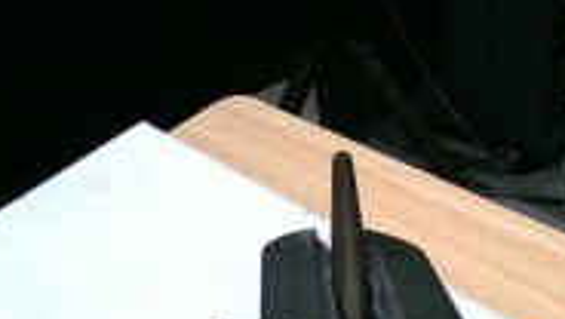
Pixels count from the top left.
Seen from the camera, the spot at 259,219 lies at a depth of 460 millimetres.
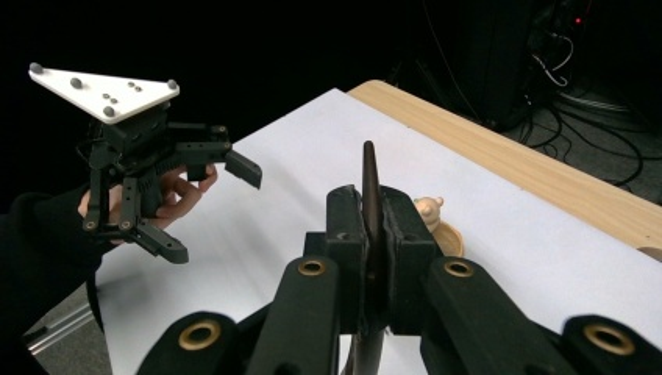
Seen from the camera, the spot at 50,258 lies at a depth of 339 millimetres.
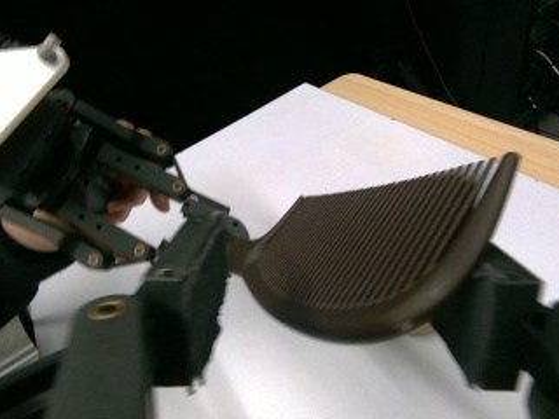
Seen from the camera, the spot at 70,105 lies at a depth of 196 millimetres.
